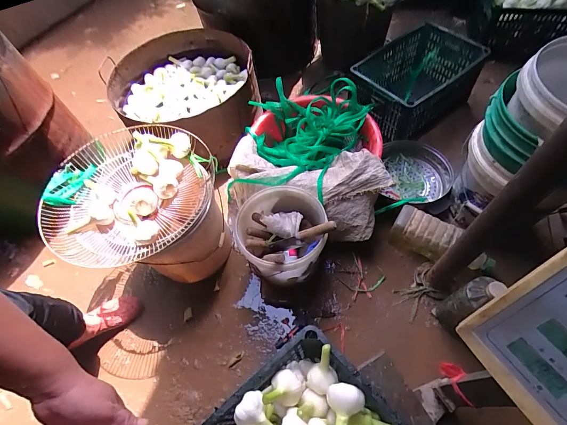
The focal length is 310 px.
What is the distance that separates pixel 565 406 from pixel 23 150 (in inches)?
53.16

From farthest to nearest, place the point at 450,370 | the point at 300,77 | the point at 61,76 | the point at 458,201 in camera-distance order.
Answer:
1. the point at 61,76
2. the point at 300,77
3. the point at 458,201
4. the point at 450,370

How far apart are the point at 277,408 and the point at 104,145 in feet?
2.529

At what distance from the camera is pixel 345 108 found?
3.534 feet

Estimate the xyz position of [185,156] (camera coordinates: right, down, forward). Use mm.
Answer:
(-263, -151, 836)

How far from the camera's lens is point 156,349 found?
3.022 ft

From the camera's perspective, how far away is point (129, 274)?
104.7 cm

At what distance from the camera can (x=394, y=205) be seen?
3.311ft

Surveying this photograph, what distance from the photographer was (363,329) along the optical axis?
0.902 m

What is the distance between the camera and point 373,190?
891mm

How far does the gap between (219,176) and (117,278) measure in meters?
0.494

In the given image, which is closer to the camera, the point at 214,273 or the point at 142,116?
the point at 214,273

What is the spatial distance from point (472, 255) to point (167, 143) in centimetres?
81.6

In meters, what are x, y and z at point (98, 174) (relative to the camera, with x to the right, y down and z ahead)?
(-0.495, -0.102, 0.831)

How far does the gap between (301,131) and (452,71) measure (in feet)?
1.995

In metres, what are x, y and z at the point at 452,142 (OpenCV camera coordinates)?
(0.686, -0.282, 1.260)

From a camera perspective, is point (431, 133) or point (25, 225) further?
point (431, 133)

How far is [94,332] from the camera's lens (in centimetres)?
88.6

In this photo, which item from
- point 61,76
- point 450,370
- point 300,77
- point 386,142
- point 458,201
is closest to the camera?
point 450,370

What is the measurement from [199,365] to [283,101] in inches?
35.17

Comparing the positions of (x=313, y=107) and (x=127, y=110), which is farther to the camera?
(x=127, y=110)

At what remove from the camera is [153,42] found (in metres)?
1.196

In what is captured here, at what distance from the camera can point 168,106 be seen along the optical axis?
117.4cm
